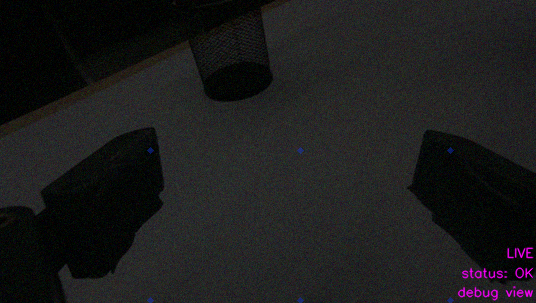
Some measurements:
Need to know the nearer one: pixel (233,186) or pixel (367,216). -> Pixel (367,216), by the look of it.
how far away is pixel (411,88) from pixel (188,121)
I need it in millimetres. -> Straight line: 225mm.
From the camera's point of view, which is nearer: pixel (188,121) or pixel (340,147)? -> pixel (340,147)
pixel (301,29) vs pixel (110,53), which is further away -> Pixel (110,53), it's more distant.
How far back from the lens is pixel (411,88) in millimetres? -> Roughly 266mm from the viewpoint.
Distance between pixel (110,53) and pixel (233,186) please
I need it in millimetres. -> Approximately 1641mm.
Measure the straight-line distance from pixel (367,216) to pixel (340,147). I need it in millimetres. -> Looks like 67mm.
